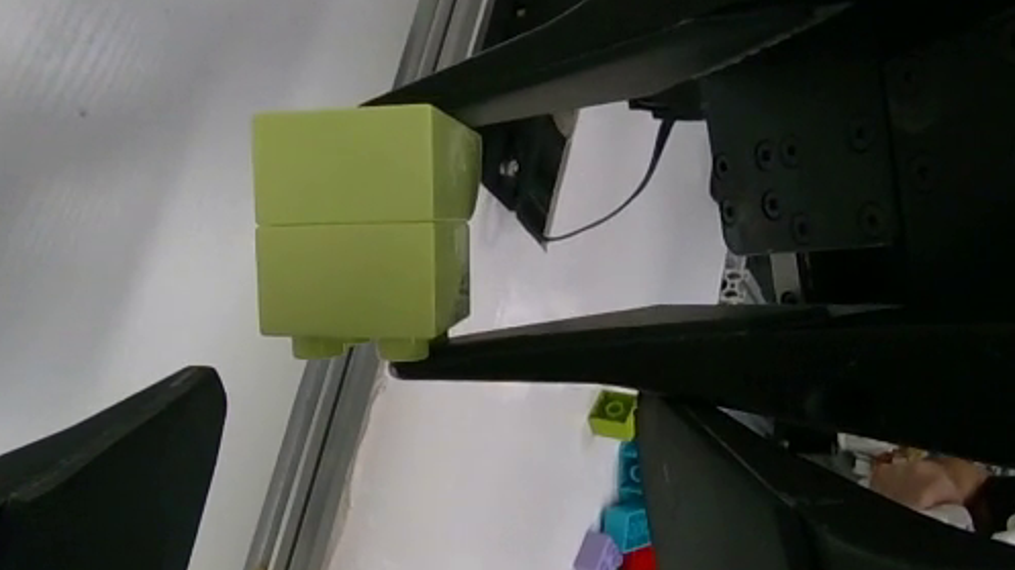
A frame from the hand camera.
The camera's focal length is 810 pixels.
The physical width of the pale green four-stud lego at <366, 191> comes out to 4 centimeters.
